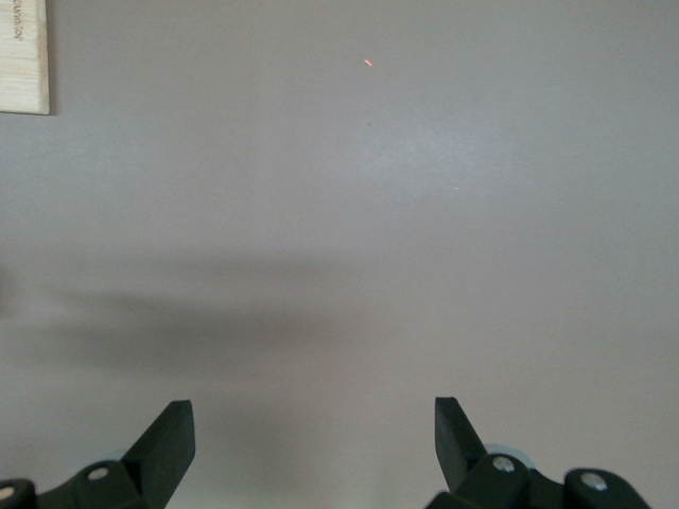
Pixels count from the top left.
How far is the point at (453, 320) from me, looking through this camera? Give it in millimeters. ~561 mm
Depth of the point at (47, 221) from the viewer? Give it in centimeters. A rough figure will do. ~56 cm
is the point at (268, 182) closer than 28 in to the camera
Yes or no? yes
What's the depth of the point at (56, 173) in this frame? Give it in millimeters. ~547 mm
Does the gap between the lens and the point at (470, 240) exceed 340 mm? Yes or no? yes
